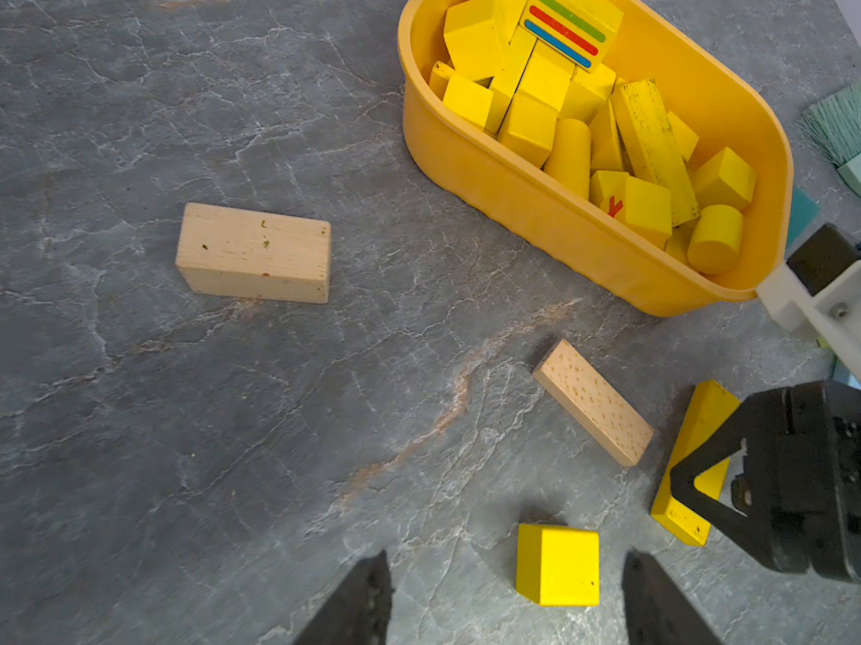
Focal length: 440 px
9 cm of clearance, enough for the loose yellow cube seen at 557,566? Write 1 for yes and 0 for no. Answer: 1
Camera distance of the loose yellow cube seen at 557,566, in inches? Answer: ~7.9 in
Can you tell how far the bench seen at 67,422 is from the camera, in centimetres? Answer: ~18.1 cm
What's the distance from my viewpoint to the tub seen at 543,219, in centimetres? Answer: ~24.3 cm
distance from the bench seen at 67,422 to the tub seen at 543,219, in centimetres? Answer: ~23.1 cm
